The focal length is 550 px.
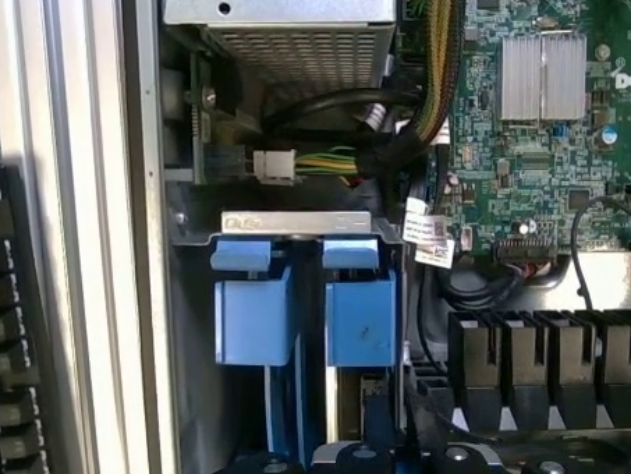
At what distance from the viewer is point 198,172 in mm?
177

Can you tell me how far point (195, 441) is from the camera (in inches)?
7.49

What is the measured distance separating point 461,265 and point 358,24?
0.619 feet

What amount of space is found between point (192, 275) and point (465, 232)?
174mm

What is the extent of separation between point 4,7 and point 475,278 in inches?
12.22

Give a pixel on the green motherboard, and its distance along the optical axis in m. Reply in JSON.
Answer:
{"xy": [581, 112], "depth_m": 0.278}

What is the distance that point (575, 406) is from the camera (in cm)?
22.4

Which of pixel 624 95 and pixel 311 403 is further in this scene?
pixel 624 95

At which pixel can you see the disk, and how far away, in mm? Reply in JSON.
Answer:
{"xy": [361, 307], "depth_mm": 167}

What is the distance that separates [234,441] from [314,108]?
0.14 m

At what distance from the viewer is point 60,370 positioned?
0.35m

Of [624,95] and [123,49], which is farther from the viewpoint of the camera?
[123,49]

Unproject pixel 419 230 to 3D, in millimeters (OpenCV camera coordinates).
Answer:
(46, -3, 239)

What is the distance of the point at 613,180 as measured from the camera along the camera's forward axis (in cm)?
29.0

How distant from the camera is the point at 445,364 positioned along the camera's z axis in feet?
1.01

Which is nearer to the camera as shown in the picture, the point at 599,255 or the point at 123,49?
the point at 599,255

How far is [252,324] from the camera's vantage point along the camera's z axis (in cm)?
16.9

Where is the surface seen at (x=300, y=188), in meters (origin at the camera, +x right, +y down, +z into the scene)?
(-0.006, -0.021, 0.244)

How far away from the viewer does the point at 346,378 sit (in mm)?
176
